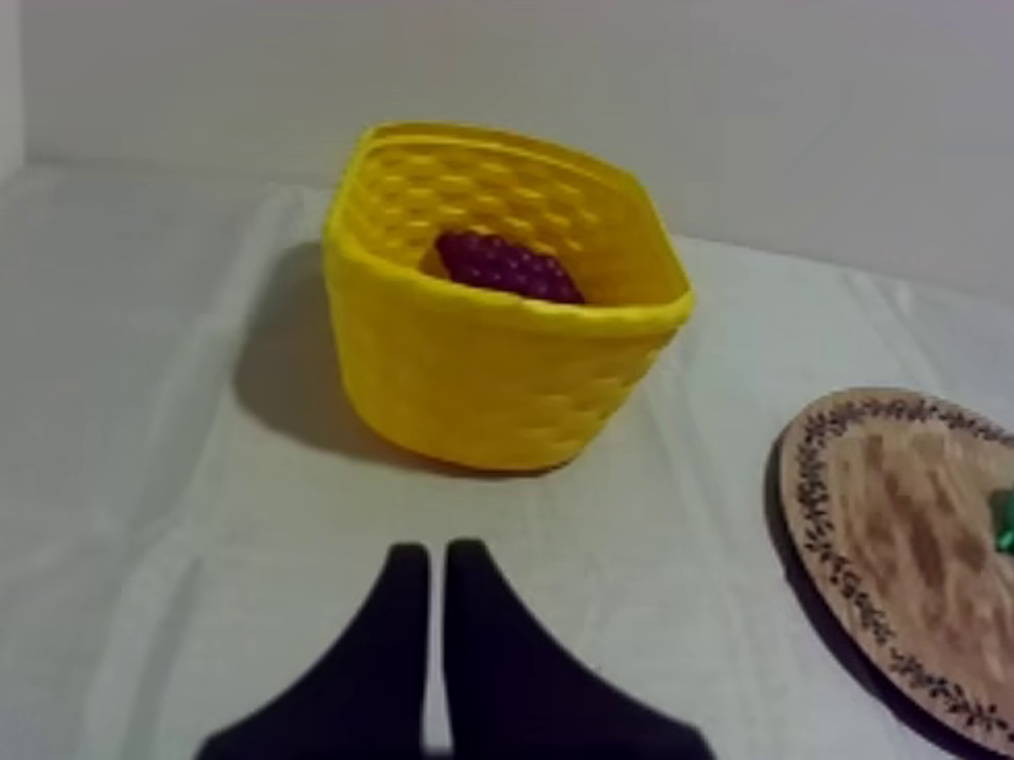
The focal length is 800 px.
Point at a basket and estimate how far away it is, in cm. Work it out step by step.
Pixel: (500, 335)
Opposite edges: (324, 257), (666, 346)
Apparent size = √((666 − 324)² + (346 − 257)²) = 353 px
Real size ≈ 17.0 cm
Depth = focal length × real size ÷ apparent size = 800 × 17.0 ÷ 353 = 38.5 cm
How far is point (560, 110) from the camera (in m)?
0.646
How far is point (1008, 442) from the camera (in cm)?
47.4
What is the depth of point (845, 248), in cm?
68.4
